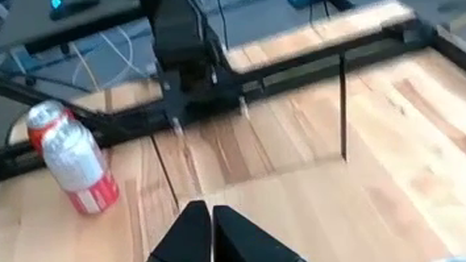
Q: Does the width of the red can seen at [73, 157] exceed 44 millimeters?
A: yes
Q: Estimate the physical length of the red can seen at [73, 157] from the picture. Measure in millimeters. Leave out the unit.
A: 125
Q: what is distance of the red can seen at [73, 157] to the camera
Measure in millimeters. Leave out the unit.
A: 518
